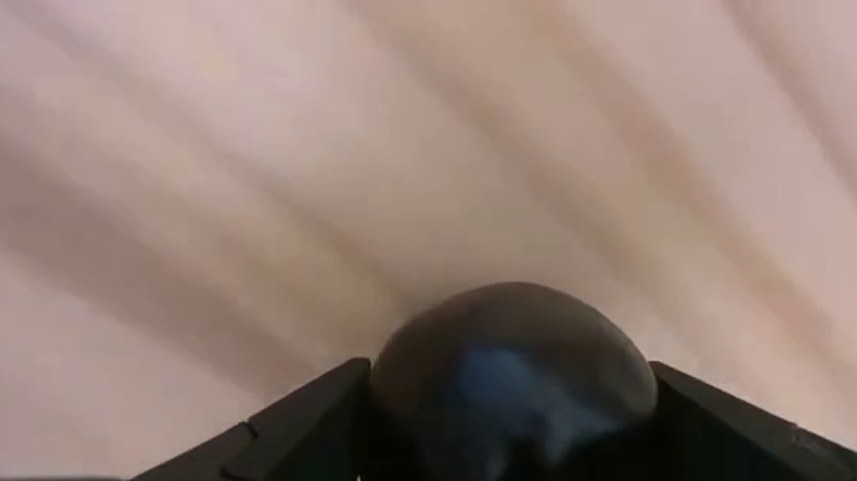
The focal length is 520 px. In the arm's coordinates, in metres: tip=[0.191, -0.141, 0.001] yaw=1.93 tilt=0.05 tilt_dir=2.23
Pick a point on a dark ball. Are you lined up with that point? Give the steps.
Dark ball: at (507, 424)
Where the gripper would land: (514, 379)
Error right in the picture ≈ -0.005 m
Error up in the picture ≈ 0.007 m (as if seen from straight overhead; perspective puts the point's pixel below the landing spot)
Picture right, in the arm's axes = (cos(yaw), sin(yaw)) = (cos(1.93), sin(1.93)) = (-0.352, 0.936)
Picture up, in the arm's axes = (-sin(yaw), cos(yaw)) = (-0.936, -0.352)
Move = error right · picture right + error up · picture up = -0.005 · (-0.352, 0.936) + 0.007 · (-0.936, -0.352) = (-0.005, -0.007) m
Target = tip + move = (0.191, -0.141) + (-0.005, -0.007) = (0.186, -0.148) m
Length of the move = √((-0.005)² + (-0.007)²) = 0.009 m
Lined up (within 0.02 m)? 0.009 < 0.02, so yes
